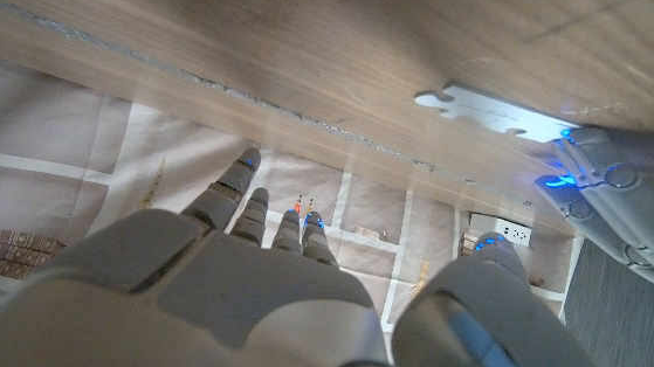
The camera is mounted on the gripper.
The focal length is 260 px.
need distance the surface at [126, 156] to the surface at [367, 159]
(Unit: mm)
388 millimeters
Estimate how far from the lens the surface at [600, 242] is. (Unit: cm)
15.3 centimeters
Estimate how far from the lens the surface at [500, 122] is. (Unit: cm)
14.5 centimeters
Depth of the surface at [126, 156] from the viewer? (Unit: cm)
42.0 centimeters
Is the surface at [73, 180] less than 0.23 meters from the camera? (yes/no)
no
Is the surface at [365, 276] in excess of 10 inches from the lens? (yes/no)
yes
